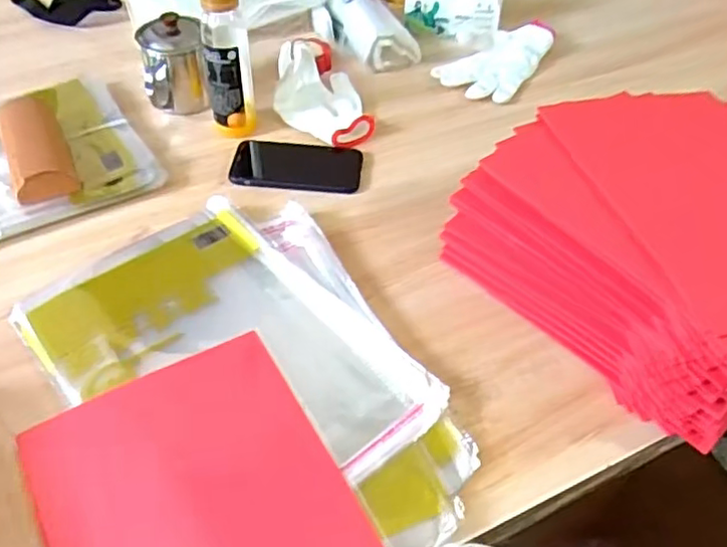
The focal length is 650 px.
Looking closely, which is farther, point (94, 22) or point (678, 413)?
point (94, 22)

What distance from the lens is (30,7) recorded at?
0.970 m

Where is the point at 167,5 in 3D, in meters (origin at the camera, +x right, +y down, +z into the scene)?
(-0.268, -0.366, 0.882)

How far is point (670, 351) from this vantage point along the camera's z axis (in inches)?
19.56

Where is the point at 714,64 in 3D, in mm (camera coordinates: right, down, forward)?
(505, -300, 929)

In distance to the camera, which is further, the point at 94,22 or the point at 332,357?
the point at 94,22

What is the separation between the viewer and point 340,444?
0.513 meters

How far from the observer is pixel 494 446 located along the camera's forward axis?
532 mm

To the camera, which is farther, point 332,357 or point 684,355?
point 332,357

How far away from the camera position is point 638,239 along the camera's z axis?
0.527 meters

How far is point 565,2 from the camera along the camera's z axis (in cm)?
107.1

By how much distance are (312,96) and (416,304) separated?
337 mm

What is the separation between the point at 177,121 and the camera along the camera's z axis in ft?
2.670

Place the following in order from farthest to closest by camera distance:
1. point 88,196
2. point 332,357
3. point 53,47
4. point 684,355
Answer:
point 53,47, point 88,196, point 332,357, point 684,355

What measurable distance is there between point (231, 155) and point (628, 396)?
50.3cm

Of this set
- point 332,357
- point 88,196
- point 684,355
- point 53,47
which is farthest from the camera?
point 53,47

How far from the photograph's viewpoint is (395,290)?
2.083 ft

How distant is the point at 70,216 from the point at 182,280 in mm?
159

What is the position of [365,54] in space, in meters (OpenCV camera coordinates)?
(0.002, -0.297, 0.877)

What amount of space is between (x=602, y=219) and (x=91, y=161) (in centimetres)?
54.6

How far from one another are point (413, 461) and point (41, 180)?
47.4 cm

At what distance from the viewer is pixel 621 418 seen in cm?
55.1

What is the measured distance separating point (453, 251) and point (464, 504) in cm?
25.8
